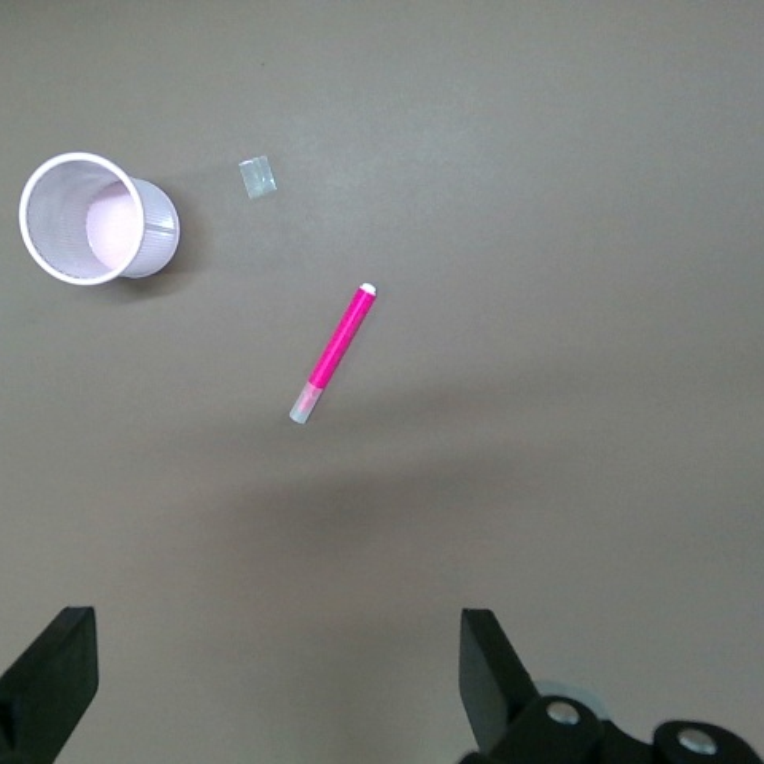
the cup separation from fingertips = 41 cm
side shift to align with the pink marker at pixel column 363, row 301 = Right 5 cm
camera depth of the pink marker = 51 cm
